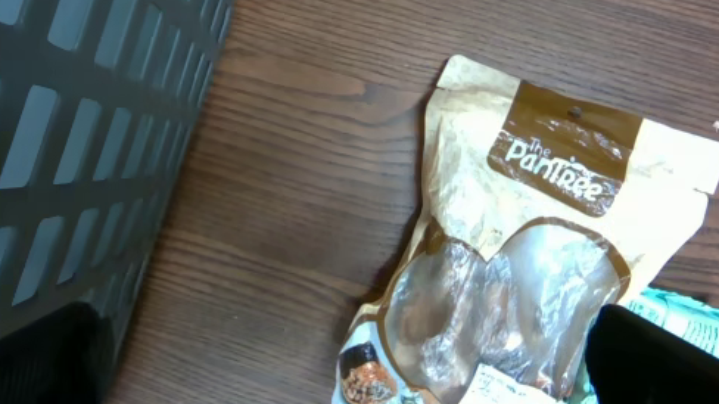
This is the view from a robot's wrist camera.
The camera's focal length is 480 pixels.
After a quarter turn to the right, which edge would the brown Pantree snack bag seen at 569,185 be closer to, the bottom or top?
bottom

If you cut the picture in two and binned the half with the snack pouch seen at 703,323, which half, right or left, did you bin?
right

